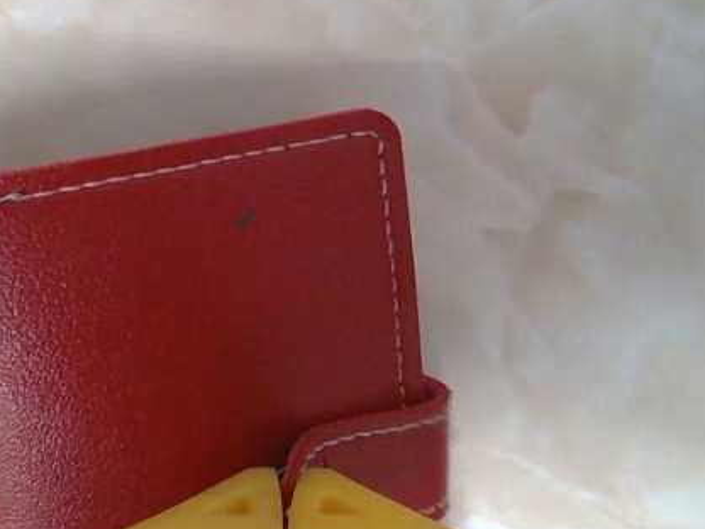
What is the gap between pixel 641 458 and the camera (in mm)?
132

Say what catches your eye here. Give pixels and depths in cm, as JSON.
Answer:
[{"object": "red card holder", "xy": [129, 333], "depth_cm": 8.4}, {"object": "pale marbled bench", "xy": [624, 94], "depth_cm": 11.5}]

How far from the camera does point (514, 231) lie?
4.63 inches

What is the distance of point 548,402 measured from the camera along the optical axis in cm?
12.6

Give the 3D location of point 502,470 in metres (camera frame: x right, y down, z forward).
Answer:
(0.028, 0.038, 0.128)

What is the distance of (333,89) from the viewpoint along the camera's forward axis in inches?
4.22

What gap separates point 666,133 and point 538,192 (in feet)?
0.078

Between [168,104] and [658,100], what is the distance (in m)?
0.081

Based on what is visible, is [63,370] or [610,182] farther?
[610,182]

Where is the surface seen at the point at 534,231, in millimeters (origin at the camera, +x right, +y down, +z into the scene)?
(31, -6, 118)

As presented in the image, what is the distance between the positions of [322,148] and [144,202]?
0.024 meters

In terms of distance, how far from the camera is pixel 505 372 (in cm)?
12.3

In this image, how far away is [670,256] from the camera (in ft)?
0.403

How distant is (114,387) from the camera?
8.5cm

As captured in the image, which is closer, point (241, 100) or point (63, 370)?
point (63, 370)

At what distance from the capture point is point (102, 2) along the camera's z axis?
9.9 centimetres

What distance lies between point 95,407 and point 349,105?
0.198ft

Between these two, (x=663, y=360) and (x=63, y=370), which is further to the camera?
(x=663, y=360)
